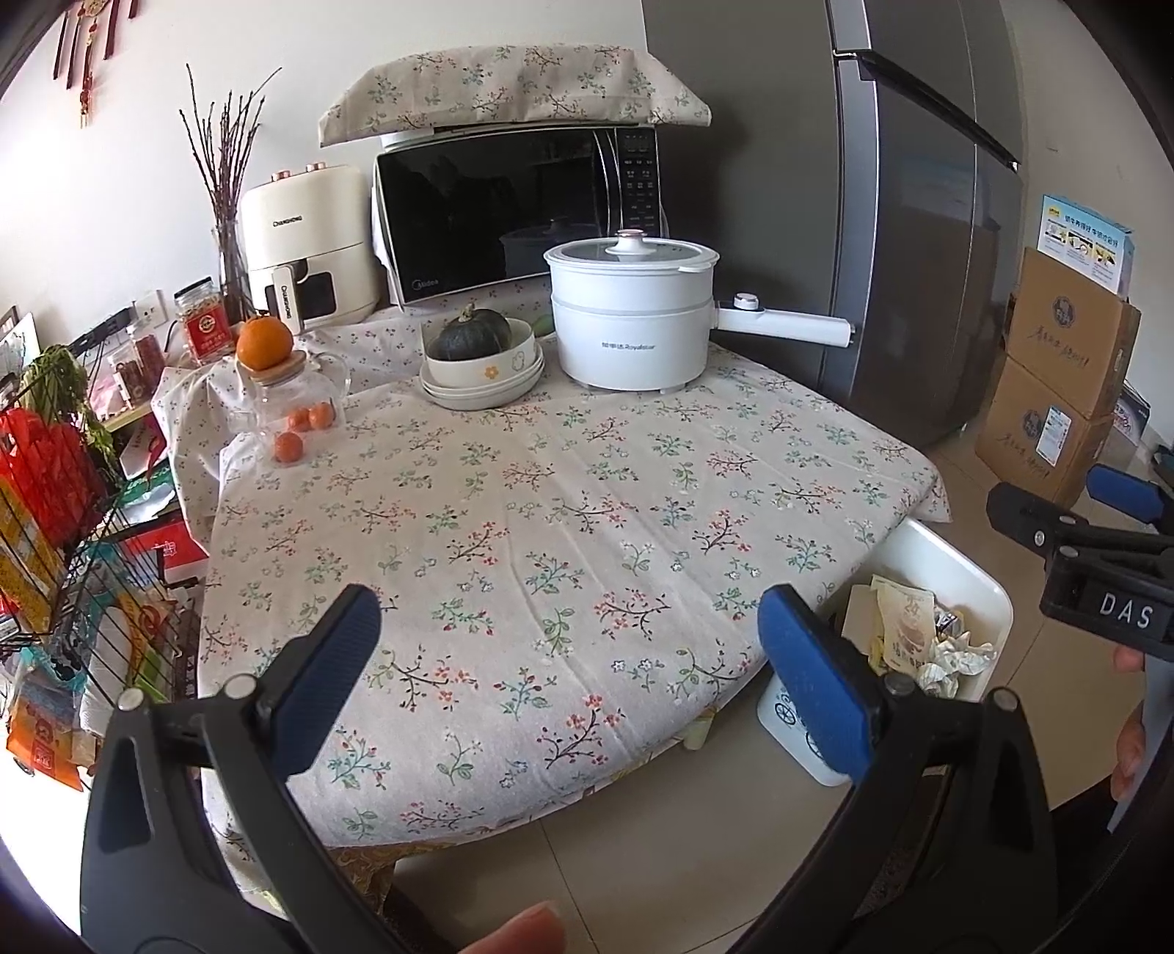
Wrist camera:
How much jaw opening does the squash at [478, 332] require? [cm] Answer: 10cm, roughly.
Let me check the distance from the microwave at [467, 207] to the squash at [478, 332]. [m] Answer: 0.22m or so.
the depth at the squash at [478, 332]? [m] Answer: It's 0.55m away.
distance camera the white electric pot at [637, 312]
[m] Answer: Somewhere near 0.51m.
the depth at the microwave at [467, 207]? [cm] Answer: It's 58cm away.
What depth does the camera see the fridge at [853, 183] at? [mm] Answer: Maybe 454mm.
